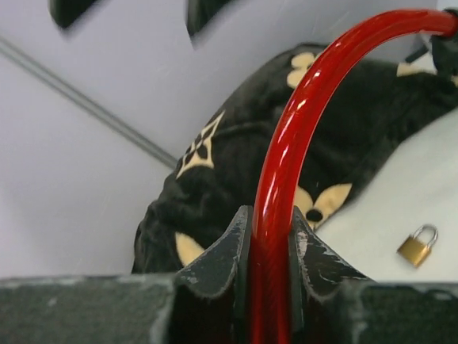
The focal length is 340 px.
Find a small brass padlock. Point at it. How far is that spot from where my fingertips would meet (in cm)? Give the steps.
Where the fingertips would meet: at (270, 212), depth ~ 14.9 cm
Small brass padlock: at (414, 250), depth ~ 45.9 cm
Ahead = object depth - fingertip depth = 45.9 - 14.9 = 31.0 cm
Right of the fingertips ~ 18.8 cm
Down from the fingertips ~ 8.9 cm
Straight-line distance = sqrt(ahead**2 + right**2 + down**2) = sqrt(31.0**2 + 18.8**2 + 8.9**2) = 37.3 cm
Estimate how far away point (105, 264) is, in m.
0.74
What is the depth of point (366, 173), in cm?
57.9
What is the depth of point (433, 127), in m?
0.57
